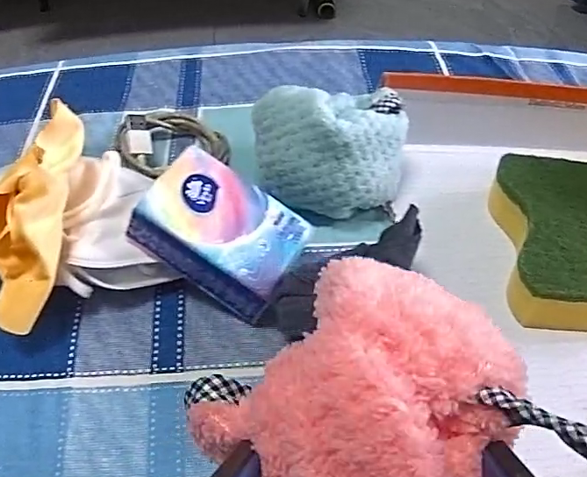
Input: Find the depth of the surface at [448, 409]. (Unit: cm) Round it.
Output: About 14 cm.
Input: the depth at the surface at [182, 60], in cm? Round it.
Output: About 48 cm.
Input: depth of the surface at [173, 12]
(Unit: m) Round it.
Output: About 1.40 m.
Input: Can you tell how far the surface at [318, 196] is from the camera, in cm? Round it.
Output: About 33 cm.
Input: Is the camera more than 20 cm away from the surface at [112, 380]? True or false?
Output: True.
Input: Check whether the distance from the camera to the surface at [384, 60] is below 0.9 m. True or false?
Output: True.
